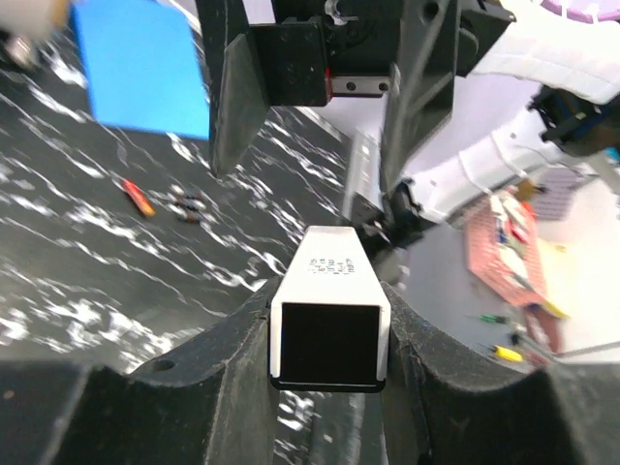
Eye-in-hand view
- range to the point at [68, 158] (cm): 46
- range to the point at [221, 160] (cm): 22
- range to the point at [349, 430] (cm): 53
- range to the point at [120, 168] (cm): 49
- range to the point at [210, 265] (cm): 51
